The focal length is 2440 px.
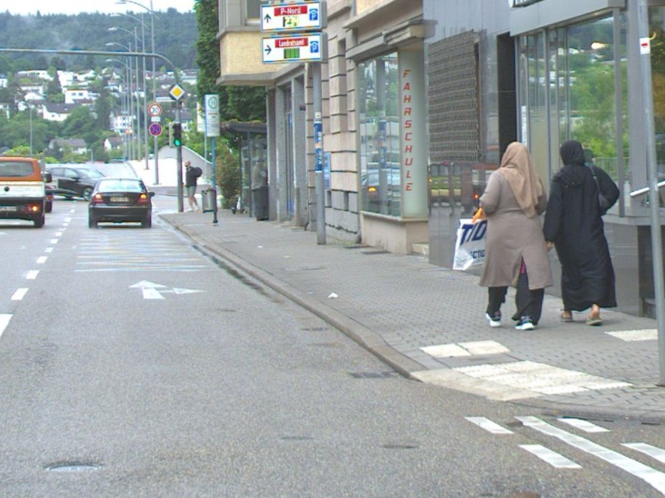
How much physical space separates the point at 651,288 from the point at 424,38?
15247mm

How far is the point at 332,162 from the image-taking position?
5239 centimetres

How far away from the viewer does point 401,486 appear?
11.0 meters

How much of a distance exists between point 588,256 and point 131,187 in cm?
4600

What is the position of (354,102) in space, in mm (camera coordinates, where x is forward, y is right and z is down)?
(46564, 424, -2782)

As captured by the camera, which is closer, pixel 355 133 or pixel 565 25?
pixel 565 25

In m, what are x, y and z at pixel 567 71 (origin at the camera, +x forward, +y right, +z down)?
(23.75, 2.29, -1.73)

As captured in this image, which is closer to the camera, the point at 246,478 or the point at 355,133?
the point at 246,478

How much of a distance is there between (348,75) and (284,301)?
22.5 metres

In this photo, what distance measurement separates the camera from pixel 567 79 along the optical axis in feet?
77.9

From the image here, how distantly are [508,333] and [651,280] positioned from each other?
77.1 inches

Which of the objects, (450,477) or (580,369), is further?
(580,369)

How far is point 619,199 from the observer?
797 inches

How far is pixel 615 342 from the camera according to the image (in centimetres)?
1830

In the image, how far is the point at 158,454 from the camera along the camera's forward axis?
12.4m

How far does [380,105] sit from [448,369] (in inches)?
983

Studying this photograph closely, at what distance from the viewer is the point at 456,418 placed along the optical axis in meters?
14.5

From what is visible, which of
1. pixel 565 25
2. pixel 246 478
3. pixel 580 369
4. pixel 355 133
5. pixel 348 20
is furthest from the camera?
pixel 355 133

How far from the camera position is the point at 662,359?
17.0 meters

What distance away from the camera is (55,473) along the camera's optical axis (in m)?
11.6

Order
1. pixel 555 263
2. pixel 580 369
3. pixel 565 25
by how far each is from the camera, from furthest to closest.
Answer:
pixel 565 25 → pixel 555 263 → pixel 580 369

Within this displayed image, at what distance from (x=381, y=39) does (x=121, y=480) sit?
29.1 m

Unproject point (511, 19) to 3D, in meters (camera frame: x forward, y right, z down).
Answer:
(28.15, 2.07, -2.65)
